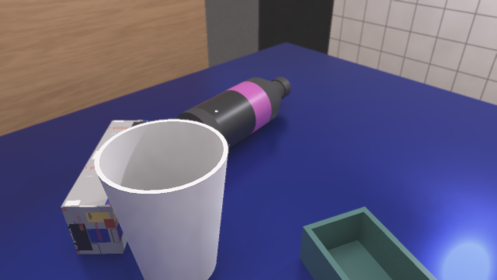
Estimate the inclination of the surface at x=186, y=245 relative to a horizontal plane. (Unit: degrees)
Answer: approx. 83 deg
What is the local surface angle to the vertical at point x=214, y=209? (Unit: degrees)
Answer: approx. 7 deg
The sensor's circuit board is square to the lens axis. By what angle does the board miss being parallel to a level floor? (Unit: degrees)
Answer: approx. 58 deg
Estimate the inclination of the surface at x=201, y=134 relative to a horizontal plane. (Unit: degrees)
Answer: approx. 83 deg
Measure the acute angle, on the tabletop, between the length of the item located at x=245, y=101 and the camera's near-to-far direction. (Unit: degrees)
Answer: approx. 38 deg
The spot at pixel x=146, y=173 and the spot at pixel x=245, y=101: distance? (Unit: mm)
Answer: approx. 179 mm
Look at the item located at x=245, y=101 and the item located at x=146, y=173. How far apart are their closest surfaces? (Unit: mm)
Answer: approx. 93 mm
